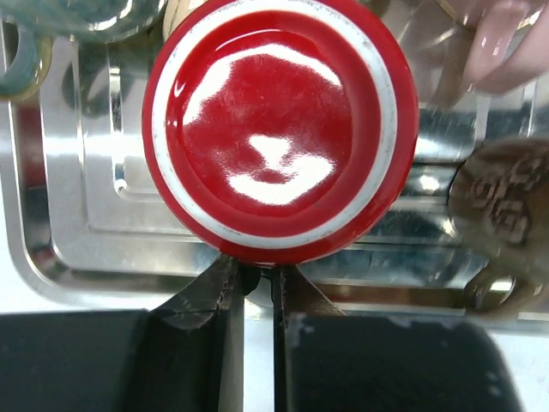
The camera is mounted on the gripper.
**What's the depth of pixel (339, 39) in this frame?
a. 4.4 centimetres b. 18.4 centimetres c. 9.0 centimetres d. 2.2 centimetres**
c.

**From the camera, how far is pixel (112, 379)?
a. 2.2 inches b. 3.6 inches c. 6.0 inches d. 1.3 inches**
d.

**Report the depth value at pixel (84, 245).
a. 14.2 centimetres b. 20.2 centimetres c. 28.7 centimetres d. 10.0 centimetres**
b.

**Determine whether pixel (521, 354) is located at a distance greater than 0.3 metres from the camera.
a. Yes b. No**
b.

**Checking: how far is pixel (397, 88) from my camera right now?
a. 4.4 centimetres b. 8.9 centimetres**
b.

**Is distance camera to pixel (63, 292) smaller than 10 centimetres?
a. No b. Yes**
a.

